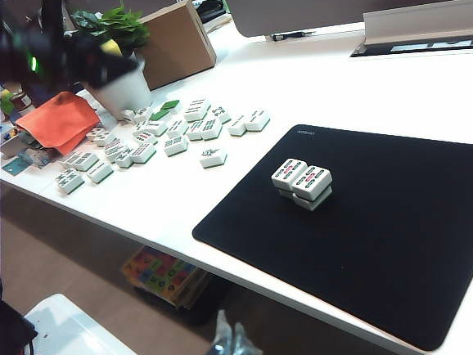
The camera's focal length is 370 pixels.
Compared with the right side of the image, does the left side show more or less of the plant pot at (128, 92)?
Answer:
more
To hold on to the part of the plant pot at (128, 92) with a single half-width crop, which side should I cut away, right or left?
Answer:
right
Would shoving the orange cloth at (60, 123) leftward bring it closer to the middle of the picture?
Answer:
no
